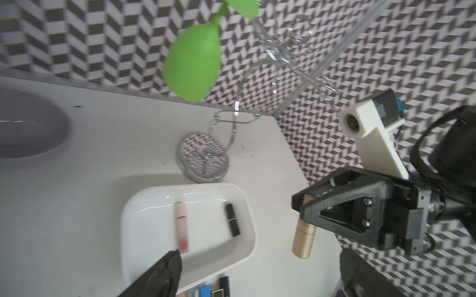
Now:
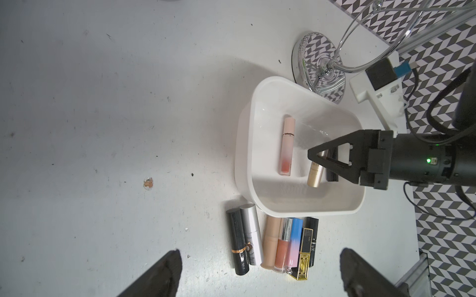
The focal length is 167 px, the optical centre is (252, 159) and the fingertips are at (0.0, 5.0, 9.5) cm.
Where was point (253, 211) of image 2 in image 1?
out of view
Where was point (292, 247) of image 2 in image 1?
out of view
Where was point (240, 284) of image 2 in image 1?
out of view
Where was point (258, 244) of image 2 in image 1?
out of view
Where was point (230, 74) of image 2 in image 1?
[113, 192]
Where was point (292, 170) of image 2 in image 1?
[190, 245]
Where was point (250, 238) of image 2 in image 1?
out of view
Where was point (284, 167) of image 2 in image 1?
[183, 246]
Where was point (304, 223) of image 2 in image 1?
[215, 286]
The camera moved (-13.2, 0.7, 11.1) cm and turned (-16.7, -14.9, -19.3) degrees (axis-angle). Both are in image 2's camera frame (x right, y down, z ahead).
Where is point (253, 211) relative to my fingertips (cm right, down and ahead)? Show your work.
In image 1: out of view, so can't triangulate
Depth ~ 23.8 cm
Right of the camera ~ 0.2 cm
Down from the camera ~ 7.0 cm
From the fingertips = (right, down, depth) - fingertips = (0.2, 7.0, 23.8) - (0.0, 5.0, 9.5) = (0.2, 2.0, 14.3) cm
Between the fingers? no
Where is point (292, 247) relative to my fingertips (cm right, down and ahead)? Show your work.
In image 1: out of view, so can't triangulate
Depth ~ 27.2 cm
Right of the camera ~ 6.5 cm
Down from the camera ~ 13.3 cm
From the fingertips = (right, down, depth) - fingertips = (6.5, 13.3, 27.2) - (0.0, 5.0, 9.5) = (6.5, 8.3, 17.7) cm
Between the fingers? no
